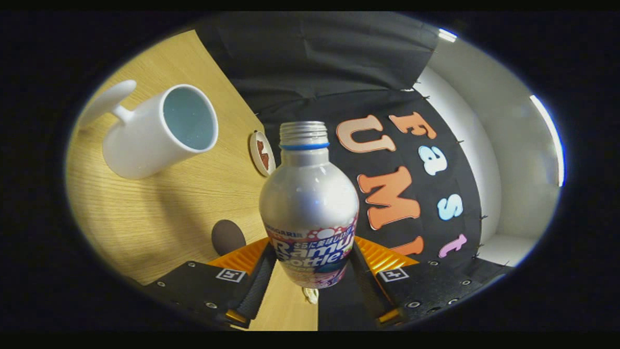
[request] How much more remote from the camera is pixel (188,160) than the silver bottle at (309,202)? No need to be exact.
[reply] 111 mm
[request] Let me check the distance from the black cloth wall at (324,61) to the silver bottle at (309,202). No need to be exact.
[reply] 870 mm
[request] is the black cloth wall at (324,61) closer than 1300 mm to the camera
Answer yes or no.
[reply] yes
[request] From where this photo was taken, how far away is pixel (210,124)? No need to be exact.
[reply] 144 mm
